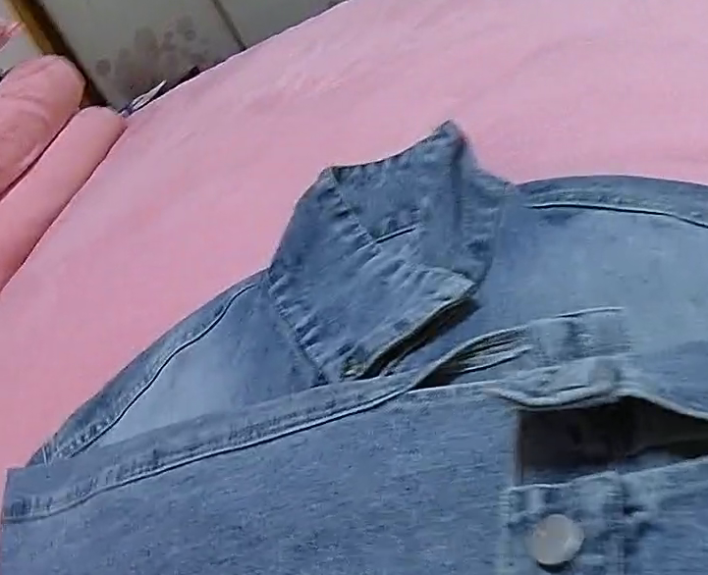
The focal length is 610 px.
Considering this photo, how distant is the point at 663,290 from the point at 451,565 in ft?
0.44

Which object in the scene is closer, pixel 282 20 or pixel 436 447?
pixel 436 447

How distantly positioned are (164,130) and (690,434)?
1.06 m

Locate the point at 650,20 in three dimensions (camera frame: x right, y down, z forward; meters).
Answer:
(0.239, -0.262, 0.467)

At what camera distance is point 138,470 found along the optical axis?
30.0cm

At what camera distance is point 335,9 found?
1180mm

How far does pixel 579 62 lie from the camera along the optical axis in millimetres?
437

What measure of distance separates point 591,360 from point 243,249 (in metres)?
0.29

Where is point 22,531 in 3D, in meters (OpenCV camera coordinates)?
(-0.230, 0.135, 0.335)

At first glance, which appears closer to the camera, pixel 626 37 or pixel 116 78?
pixel 626 37

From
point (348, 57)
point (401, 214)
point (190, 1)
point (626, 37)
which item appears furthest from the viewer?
point (190, 1)

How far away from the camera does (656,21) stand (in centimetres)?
46.1

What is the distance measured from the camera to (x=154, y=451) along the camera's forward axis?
302mm

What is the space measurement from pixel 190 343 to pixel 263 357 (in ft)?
0.26

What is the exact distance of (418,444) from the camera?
21.8 centimetres

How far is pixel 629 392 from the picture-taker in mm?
176

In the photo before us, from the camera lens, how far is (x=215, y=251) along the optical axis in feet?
1.53

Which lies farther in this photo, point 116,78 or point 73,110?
point 116,78

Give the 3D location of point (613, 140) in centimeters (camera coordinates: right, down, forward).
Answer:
(14.1, -9.2, 32.2)

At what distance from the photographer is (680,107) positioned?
1.065 feet

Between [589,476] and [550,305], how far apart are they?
0.09 meters

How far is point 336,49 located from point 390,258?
2.109 feet

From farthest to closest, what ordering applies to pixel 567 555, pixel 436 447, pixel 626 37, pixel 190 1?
pixel 190 1 > pixel 626 37 > pixel 436 447 > pixel 567 555
